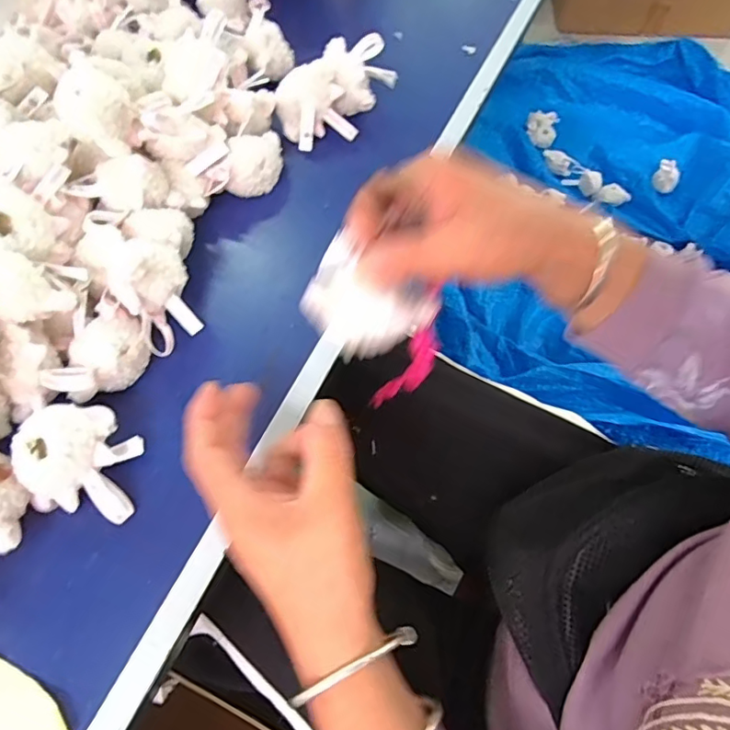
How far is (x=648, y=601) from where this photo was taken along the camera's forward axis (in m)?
0.31

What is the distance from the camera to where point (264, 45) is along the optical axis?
0.51 metres

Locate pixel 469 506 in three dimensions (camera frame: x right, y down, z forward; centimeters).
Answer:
(10.1, 13.7, 50.5)

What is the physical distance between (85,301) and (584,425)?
43.9cm

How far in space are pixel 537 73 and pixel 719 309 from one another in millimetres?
1232

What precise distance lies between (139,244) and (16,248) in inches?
3.09

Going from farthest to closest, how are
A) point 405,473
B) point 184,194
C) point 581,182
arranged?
point 581,182, point 405,473, point 184,194

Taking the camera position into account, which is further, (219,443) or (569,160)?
(569,160)

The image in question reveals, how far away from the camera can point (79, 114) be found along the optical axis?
38.8 cm

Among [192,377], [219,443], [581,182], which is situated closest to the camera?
[219,443]

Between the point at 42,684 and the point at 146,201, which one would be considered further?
the point at 146,201

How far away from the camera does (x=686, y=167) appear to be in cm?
109.6

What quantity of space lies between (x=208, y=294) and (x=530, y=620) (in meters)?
0.34

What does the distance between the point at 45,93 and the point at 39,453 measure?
0.32 m

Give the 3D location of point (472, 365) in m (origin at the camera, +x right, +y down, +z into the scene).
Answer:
(0.188, 0.001, 0.912)

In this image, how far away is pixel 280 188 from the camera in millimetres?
477

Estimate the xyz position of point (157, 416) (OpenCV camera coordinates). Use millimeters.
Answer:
(-146, 37, 368)

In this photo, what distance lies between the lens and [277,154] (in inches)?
18.46

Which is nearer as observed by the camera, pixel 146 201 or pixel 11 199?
pixel 11 199

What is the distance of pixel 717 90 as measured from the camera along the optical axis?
122.2 centimetres

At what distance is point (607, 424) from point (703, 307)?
473 mm

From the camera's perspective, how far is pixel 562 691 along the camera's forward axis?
320mm

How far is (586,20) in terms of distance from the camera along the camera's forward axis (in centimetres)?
138.4
